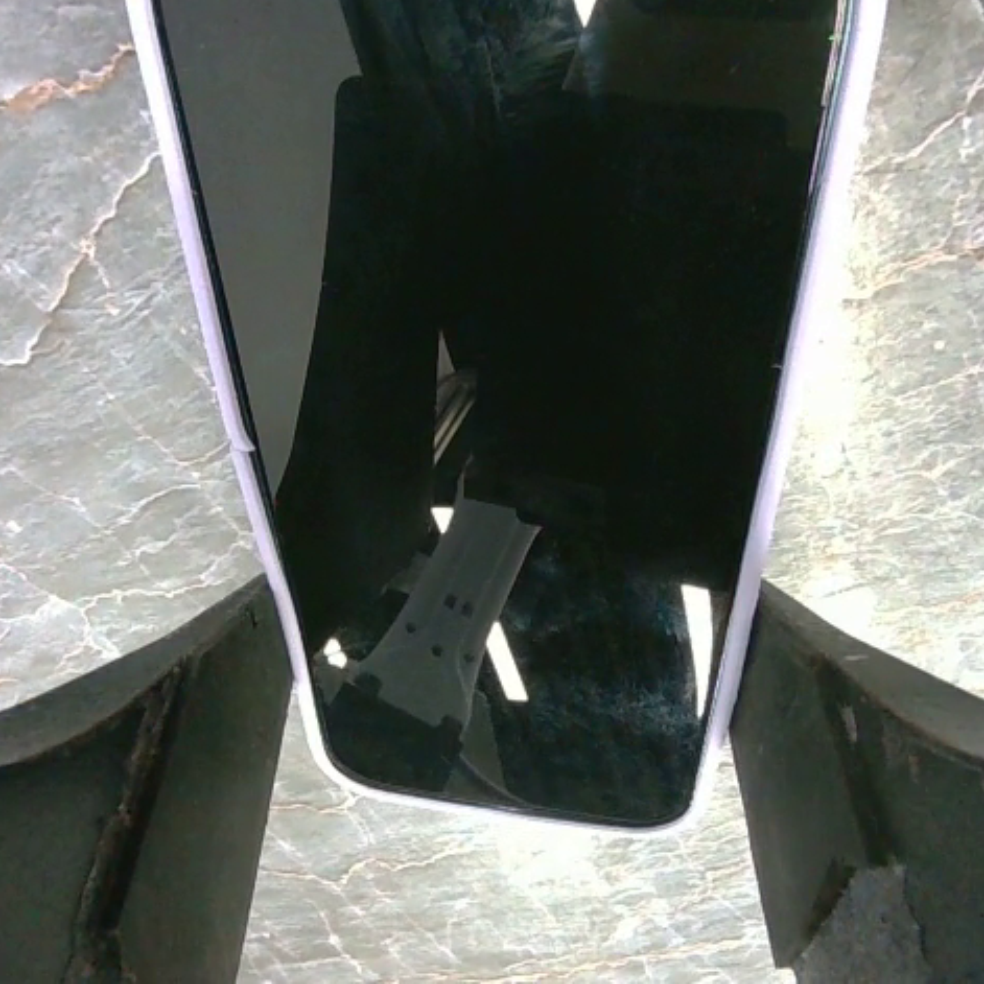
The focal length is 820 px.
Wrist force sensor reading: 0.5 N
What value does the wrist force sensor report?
The wrist force sensor reports 0.5 N.
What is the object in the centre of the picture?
It appears to be a smartphone with a dark, glossy screen and a pale lilac edge.
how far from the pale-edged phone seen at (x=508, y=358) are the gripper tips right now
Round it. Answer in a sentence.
I estimate 5 cm.
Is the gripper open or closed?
Partly open
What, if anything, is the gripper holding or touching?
The gripper's jaws appear to be against the two sides of a dark-screened device with a pale edge.
